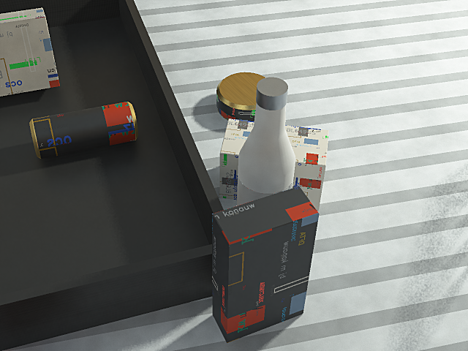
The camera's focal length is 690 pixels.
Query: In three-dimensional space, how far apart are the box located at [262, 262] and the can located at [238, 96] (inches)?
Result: 14.5 inches
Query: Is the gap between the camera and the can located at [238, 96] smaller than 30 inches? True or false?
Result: false
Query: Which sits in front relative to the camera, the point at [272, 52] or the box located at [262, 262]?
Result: the box located at [262, 262]
